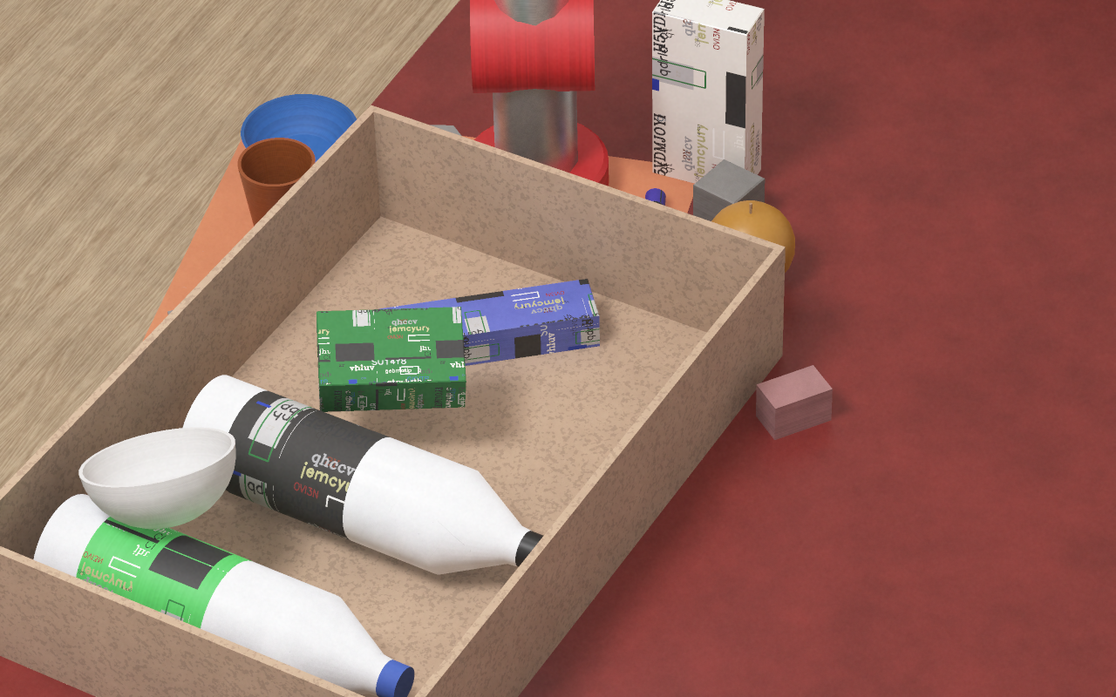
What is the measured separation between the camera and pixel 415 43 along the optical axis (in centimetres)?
472.3

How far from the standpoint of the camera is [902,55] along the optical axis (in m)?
3.490

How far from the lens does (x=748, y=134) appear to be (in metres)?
3.303

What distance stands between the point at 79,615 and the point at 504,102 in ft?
2.171

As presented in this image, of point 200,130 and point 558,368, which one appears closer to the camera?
point 558,368

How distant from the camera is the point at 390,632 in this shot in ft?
9.671

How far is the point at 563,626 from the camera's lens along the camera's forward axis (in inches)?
115.59

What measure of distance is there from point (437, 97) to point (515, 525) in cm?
63.3

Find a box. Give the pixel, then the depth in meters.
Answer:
[391,359], 3.028 meters

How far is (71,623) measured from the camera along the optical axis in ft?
9.392

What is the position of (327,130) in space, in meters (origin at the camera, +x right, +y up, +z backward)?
(-0.208, 0.197, -3.409)

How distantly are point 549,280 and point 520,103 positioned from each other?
15.4 cm

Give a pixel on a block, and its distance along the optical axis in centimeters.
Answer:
[793, 402], 308.9 centimeters

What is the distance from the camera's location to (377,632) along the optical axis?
2.947 metres

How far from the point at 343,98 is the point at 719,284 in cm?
155.7

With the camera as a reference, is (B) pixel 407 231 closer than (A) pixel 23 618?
No

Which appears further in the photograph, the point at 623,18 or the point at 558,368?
the point at 623,18

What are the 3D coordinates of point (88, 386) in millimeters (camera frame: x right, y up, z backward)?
(-529, -43, -4260)

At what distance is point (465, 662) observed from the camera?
9.127 ft
